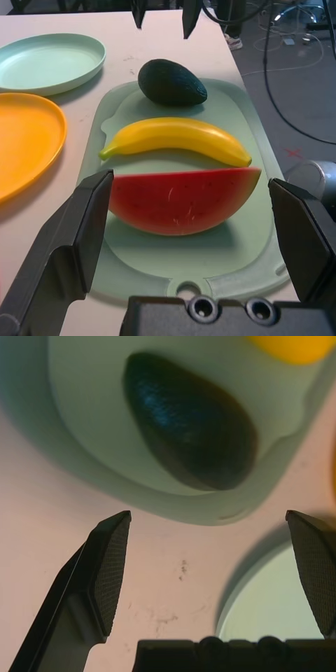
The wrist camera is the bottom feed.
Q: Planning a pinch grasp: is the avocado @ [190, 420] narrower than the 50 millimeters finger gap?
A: no
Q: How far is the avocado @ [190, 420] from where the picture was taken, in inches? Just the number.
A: 7.2
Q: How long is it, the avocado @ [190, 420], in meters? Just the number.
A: 0.116
